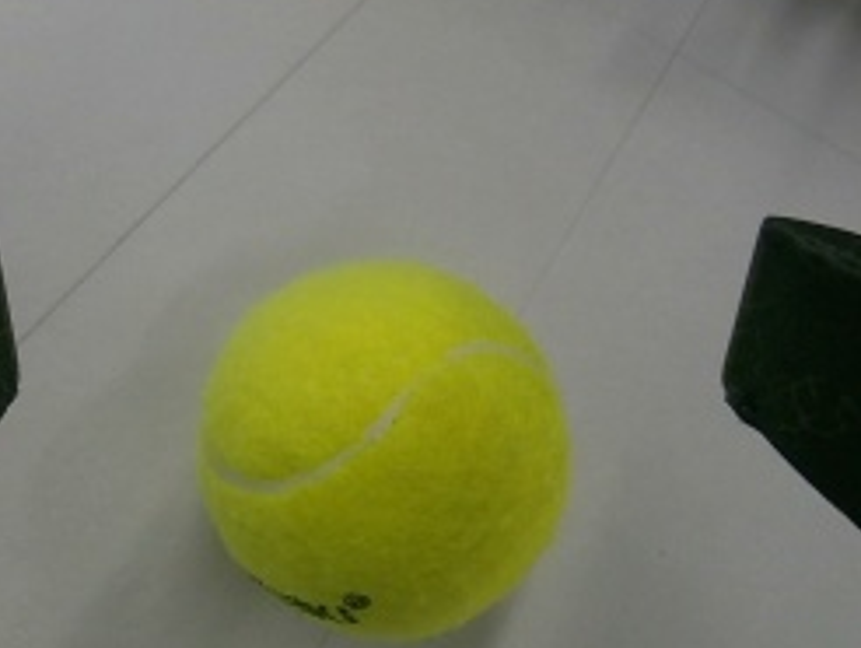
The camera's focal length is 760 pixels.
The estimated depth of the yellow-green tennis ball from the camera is 11 centimetres.
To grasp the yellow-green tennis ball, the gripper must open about 6 centimetres.
